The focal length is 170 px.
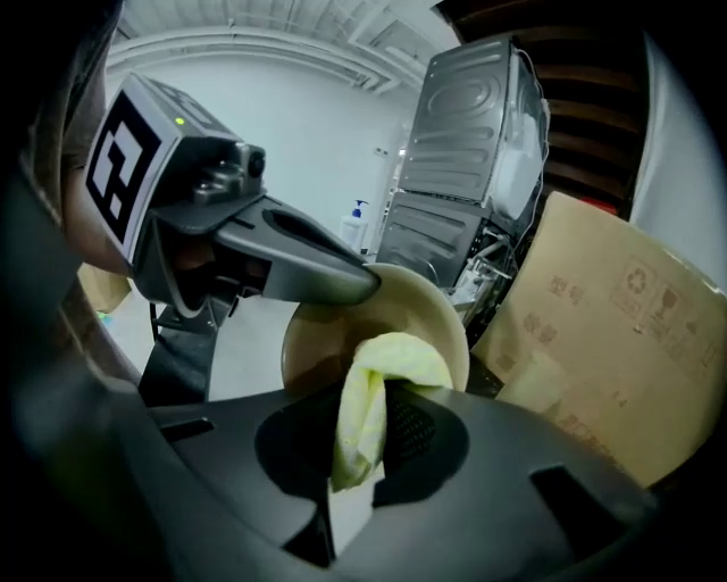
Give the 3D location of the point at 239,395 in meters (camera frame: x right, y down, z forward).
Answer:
(-0.144, 0.124, 0.152)

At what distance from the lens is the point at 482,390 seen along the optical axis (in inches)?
8.59

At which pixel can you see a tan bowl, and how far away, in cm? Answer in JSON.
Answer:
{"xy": [391, 324], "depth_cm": 12.6}

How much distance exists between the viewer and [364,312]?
5.08 inches

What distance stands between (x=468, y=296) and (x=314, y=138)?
2.232 metres

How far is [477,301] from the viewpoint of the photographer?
9.35 inches

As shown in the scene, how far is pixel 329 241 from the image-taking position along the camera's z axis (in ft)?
0.415

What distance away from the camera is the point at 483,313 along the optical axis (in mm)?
908

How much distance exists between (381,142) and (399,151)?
308mm

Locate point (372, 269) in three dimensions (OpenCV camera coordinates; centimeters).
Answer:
(0.6, -1.3, 12.1)

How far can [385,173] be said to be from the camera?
2095 mm

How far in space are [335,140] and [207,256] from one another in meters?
2.318

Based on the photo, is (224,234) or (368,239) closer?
(224,234)

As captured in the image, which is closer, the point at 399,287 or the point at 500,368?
the point at 399,287

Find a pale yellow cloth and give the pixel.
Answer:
(370, 397)

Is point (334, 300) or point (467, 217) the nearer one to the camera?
point (334, 300)

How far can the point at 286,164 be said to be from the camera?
5.091ft

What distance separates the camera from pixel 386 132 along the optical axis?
178.0 cm

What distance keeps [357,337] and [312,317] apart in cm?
3.8
